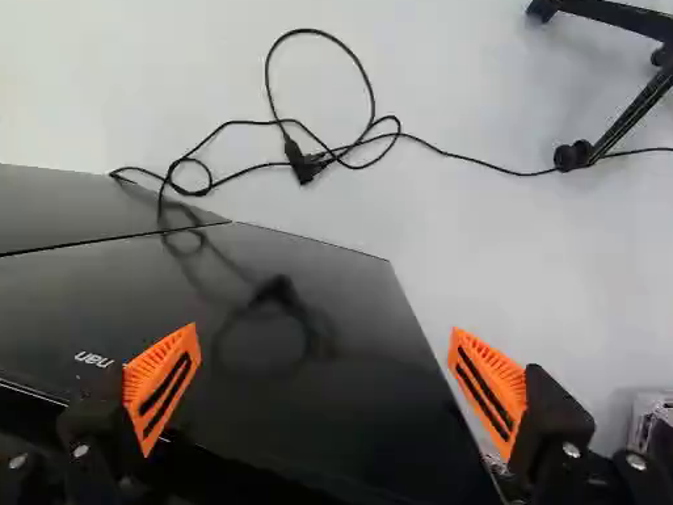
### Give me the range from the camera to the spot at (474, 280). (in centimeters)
about 91.5 centimeters

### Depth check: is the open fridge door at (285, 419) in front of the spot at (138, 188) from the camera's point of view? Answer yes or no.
yes

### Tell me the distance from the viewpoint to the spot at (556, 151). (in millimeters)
about 835 millimeters

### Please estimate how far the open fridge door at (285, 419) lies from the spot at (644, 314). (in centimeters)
about 114.8 centimeters

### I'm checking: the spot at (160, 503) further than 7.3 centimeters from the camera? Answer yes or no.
yes

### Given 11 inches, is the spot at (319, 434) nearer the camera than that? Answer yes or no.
yes

